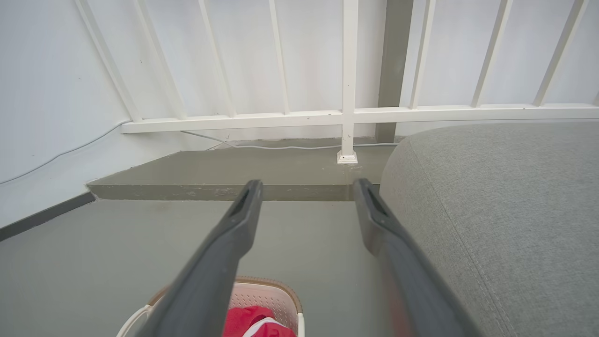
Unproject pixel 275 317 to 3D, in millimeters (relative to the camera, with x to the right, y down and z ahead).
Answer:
(-41, 273, 414)

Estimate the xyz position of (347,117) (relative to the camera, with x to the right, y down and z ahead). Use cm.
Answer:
(16.3, -16.4, 74.9)

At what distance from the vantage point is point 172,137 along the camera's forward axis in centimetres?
100.7

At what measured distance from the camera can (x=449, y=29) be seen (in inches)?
28.44

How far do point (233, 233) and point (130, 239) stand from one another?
33.86 inches

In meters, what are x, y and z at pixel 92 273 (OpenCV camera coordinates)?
(-0.587, 0.302, 0.631)

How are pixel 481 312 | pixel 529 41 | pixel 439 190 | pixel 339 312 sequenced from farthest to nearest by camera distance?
pixel 529 41
pixel 339 312
pixel 439 190
pixel 481 312

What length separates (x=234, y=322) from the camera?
0.393 m

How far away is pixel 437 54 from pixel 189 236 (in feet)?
3.329

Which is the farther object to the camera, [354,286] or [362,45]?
[362,45]

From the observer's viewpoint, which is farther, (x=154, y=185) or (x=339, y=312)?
(x=154, y=185)

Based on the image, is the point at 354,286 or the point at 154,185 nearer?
the point at 354,286

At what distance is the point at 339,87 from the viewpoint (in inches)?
36.94

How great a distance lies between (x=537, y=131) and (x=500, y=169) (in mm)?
149

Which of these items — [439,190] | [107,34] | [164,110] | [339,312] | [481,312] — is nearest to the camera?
[481,312]

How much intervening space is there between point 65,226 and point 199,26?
0.894 metres

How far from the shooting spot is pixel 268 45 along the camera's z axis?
0.882 metres

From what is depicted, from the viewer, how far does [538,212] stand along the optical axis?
0.236m

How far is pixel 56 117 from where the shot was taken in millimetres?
743

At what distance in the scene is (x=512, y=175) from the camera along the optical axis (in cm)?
28.7

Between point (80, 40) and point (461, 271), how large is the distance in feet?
3.651

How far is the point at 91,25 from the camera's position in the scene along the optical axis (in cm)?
68.6

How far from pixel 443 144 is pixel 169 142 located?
3.373 feet
